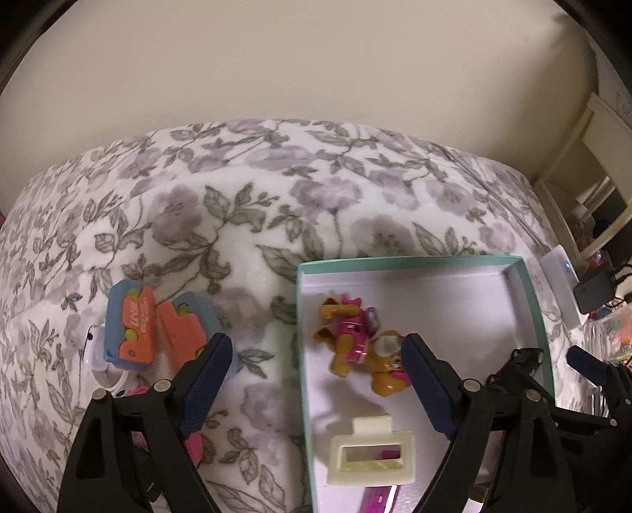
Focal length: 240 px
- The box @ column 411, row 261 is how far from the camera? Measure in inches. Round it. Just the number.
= 7
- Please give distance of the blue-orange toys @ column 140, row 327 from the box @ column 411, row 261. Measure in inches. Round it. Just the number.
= 8
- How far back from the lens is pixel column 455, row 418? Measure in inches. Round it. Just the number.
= 2
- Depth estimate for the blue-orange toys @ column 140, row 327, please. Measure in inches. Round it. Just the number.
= 5
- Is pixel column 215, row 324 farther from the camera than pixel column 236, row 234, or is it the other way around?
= pixel column 236, row 234
